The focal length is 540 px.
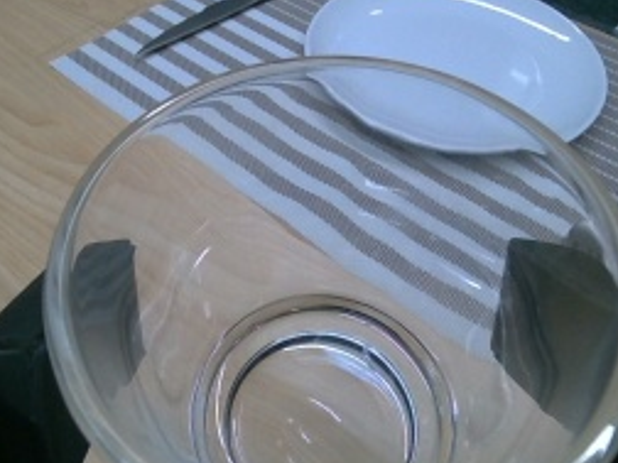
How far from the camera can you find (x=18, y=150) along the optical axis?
322 mm

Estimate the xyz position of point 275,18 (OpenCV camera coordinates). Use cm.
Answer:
(-2.6, -16.7, 41.5)

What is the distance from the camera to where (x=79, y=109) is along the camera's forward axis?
13.66 inches

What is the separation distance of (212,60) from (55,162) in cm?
13.5

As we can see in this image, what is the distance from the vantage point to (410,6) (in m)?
0.418

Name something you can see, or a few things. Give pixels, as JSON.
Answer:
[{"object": "clear round drinking glass", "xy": [344, 307]}]

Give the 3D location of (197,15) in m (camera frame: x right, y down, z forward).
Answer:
(-0.087, -0.167, 0.408)

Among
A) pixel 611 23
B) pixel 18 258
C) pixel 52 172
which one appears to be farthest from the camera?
pixel 611 23

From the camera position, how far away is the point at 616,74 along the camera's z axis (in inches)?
15.49

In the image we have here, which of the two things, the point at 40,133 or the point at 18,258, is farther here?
the point at 40,133

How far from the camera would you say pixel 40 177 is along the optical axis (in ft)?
1.021

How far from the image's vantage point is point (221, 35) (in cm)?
40.0

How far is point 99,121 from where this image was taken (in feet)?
1.118

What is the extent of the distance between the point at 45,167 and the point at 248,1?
21.2 centimetres

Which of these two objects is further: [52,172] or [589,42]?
[589,42]

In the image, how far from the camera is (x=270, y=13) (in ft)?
1.375

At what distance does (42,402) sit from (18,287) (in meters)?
0.235

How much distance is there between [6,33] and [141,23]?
10.3 centimetres
